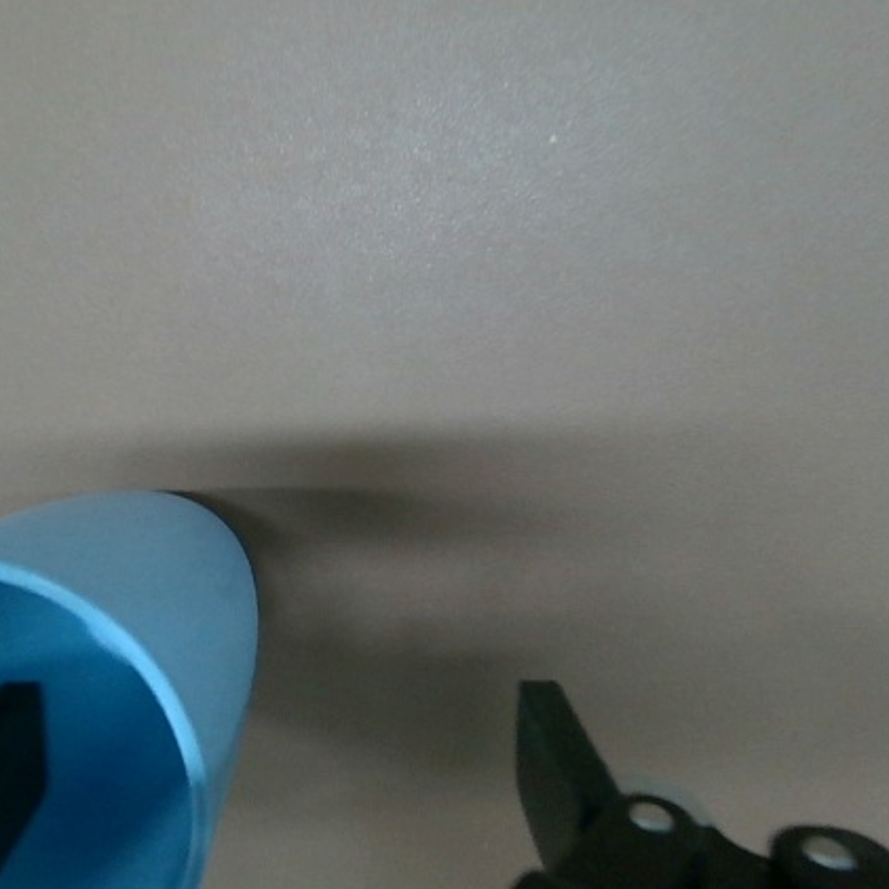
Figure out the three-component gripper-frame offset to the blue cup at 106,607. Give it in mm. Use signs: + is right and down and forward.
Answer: (-25, -31, -33)
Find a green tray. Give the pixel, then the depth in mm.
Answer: not in view
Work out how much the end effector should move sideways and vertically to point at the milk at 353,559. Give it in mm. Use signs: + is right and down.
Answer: no milk visible
